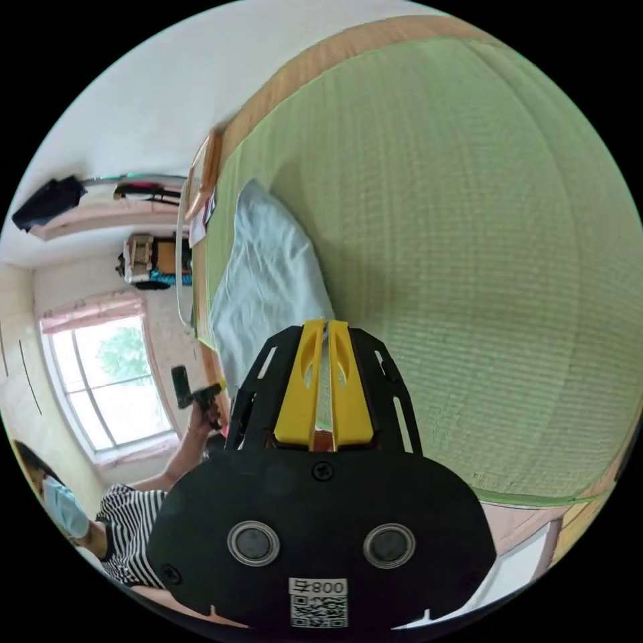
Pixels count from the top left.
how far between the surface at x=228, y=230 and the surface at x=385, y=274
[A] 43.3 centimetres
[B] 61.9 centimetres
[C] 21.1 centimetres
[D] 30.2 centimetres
[B] 61.9 centimetres
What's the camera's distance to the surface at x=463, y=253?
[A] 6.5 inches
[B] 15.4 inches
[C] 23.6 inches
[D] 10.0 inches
[A] 6.5 inches
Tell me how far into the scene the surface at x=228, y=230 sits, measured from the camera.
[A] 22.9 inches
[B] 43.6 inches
[A] 22.9 inches
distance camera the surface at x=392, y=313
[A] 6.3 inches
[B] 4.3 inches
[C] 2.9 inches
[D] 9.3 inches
[D] 9.3 inches
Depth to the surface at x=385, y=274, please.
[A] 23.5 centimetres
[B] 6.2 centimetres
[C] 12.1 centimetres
[A] 23.5 centimetres
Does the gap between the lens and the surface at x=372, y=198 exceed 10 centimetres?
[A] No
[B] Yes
[B] Yes
